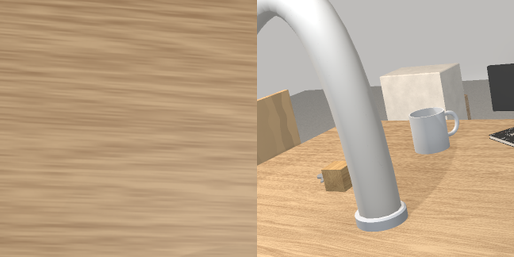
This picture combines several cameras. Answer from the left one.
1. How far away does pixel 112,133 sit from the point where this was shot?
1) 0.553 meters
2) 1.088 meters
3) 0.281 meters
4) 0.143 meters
4)
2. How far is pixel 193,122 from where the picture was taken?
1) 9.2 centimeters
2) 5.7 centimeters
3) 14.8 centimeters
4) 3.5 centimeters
3)
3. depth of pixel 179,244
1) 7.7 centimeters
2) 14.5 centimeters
2)
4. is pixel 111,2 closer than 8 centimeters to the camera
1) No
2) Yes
1)
